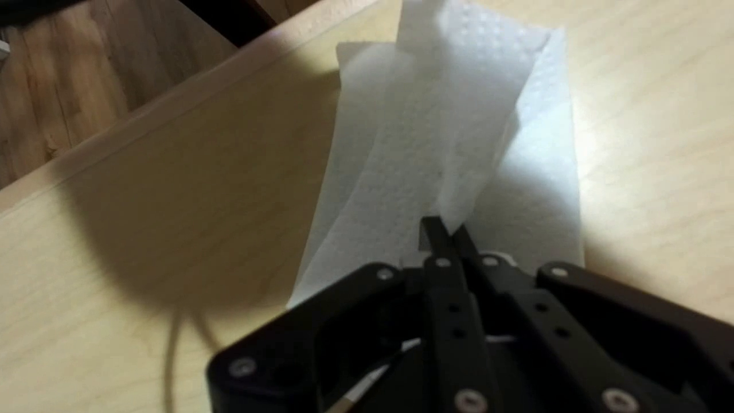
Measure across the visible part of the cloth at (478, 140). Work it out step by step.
Real size: about 10.2 cm
Endpoints: (329, 155), (573, 132)
Size in pixels = sqrt((573 - 329)^2 + (155 - 132)^2) = 245 px
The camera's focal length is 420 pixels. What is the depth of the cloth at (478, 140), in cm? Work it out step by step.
Distance from the camera = focal length * real size / size in pixels = 420 * 10.2 / 245 = 17.5 cm
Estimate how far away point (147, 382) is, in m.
0.209
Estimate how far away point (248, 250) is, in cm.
20.2
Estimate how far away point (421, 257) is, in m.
0.145
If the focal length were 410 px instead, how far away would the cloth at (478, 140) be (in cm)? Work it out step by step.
Distance from the camera = focal length * real size / size in pixels = 410 * 10.2 / 245 = 17.1 cm
